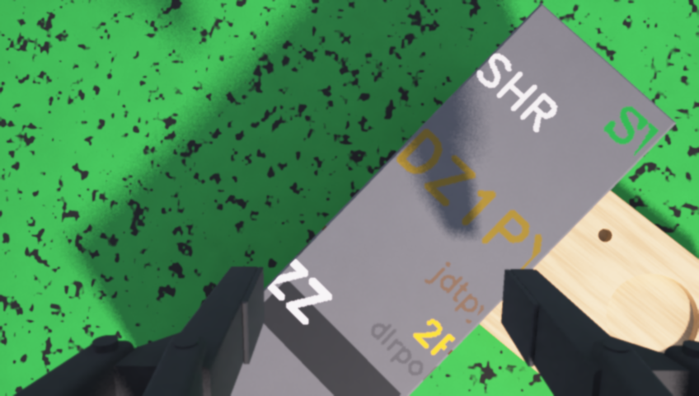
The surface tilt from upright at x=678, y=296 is 90 degrees.
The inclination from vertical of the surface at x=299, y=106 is 90 degrees.
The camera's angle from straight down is 5 degrees.
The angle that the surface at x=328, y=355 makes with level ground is 0 degrees.
